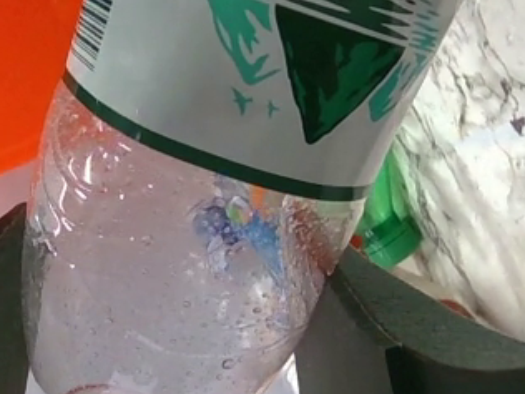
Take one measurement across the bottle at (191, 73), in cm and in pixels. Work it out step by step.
Real size: about 5.0 cm
Opposite edges: (81, 22), (380, 162)
Size in the image = sqrt((380 - 81)^2 + (162 - 22)^2) = 330 px
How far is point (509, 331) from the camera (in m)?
0.33
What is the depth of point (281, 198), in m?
0.09
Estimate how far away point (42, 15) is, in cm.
48.1
